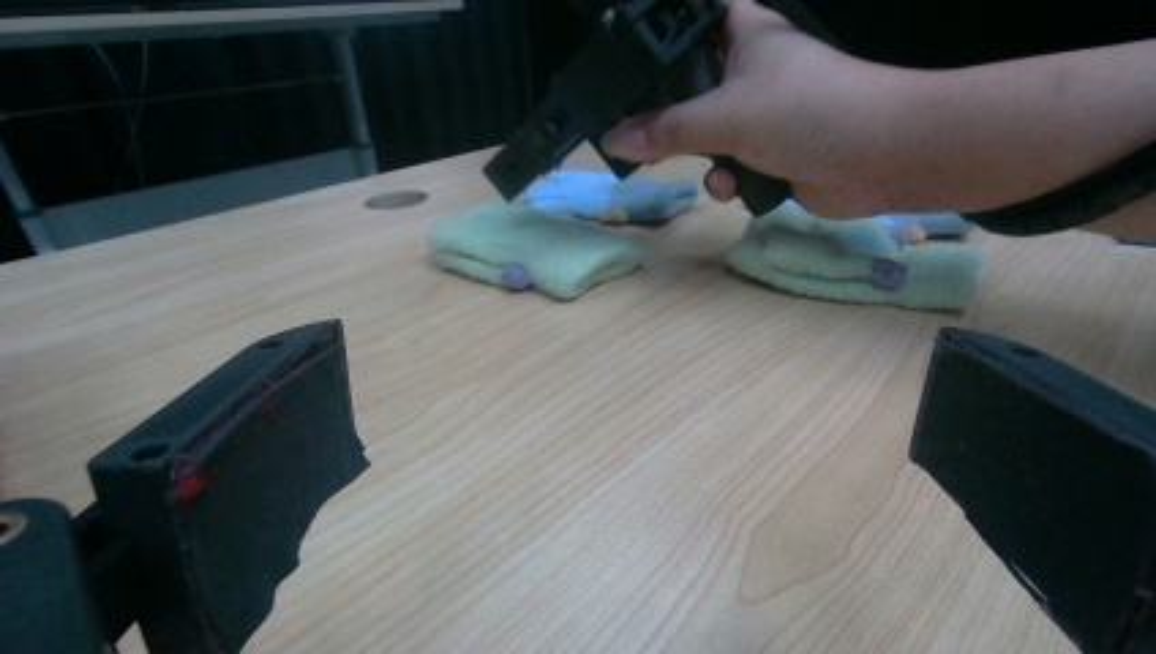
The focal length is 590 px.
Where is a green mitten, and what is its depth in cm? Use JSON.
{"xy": [511, 246], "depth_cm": 31.8}
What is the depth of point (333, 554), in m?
0.167
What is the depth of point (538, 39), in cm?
204.1
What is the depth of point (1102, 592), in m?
0.063
